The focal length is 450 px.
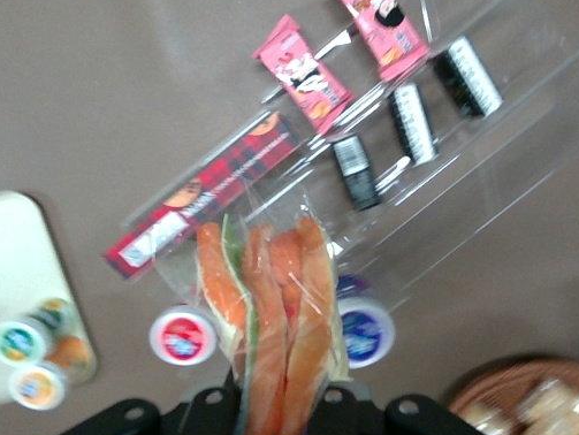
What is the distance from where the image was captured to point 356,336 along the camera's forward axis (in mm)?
351

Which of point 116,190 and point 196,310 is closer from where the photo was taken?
point 196,310

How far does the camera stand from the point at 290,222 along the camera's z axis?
22.23 inches

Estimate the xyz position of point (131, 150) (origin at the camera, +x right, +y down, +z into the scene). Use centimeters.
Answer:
(-19.5, -8.4, 55.8)

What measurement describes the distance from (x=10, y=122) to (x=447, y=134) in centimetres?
53.8

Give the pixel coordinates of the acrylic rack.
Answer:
[493, 149]

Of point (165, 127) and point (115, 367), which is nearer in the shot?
point (165, 127)

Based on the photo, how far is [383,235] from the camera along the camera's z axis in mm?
570

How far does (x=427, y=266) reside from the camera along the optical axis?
0.577 metres

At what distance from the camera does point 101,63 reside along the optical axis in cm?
53.9

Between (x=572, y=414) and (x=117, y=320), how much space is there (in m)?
0.618

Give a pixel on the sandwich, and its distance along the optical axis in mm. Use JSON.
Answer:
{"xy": [268, 310], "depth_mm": 144}

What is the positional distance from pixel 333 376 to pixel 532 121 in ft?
1.750

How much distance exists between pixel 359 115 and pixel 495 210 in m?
0.216

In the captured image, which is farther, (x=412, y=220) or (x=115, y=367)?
(x=115, y=367)

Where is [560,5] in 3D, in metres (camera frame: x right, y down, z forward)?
(0.327, -0.257, 0.509)

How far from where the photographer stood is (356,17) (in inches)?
18.04

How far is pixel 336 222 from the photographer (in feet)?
1.849

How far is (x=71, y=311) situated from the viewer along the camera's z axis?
59.4cm
